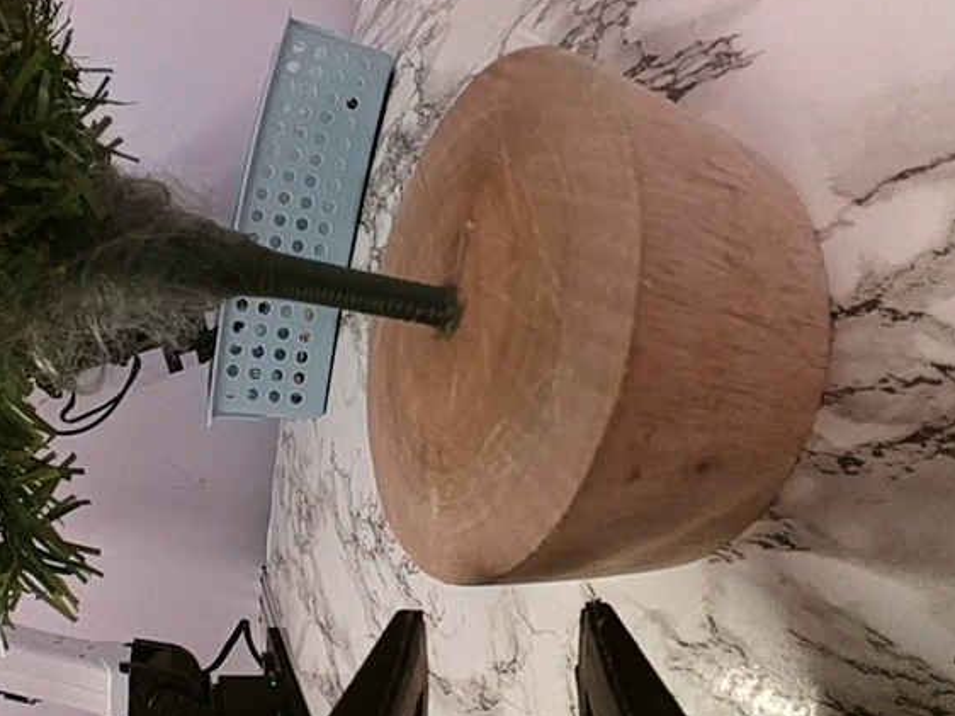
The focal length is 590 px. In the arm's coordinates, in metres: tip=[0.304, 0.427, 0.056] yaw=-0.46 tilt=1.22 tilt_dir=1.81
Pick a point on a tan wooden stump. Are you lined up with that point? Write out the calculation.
Tan wooden stump: at (610, 417)
Spot straight below the gripper: (673, 609)
Error right in the picture ≈ 0.037 m (as if seen from straight overhead; perspective puts the point's pixel left of the landing spot)
Error up in the picture ≈ 0.032 m
Picture right, in the arm's axes = (cos(yaw), sin(yaw)) = (cos(-0.46), sin(-0.46)) = (0.896, -0.444)
Picture up, in the arm's axes = (-sin(yaw), cos(yaw)) = (0.444, 0.896)
Move = error right · picture right + error up · picture up = 0.037 · (0.896, -0.444) + 0.032 · (0.444, 0.896) = (0.047, 0.012) m
New position = tip + move = (0.304, 0.427) + (0.047, 0.012) = (0.351, 0.439) m
Length of the move = √(0.047² + 0.012²) = 0.049 m
Lined up (within 0.02 m)? 0.049 ≥ 0.02, so no
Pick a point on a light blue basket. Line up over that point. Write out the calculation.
Light blue basket: at (305, 179)
Spot straight below the gripper: (673, 609)
Error right in the picture ≈ -0.240 m
Error up in the picture ≈ 0.241 m
Picture right, in the arm's axes = (cos(yaw), sin(yaw)) = (cos(-0.46), sin(-0.46)) = (0.896, -0.444)
Picture up, in the arm's axes = (-sin(yaw), cos(yaw)) = (0.444, 0.896)
Move = error right · picture right + error up · picture up = -0.240 · (0.896, -0.444) + 0.241 · (0.444, 0.896) = (-0.108, 0.322) m
New position = tip + move = (0.304, 0.427) + (-0.108, 0.322) = (0.196, 0.749) m
Length of the move = √((-0.108)² + 0.322²) = 0.340 m
Already lined up (within 0.02 m)? 0.340 ≥ 0.02, so no
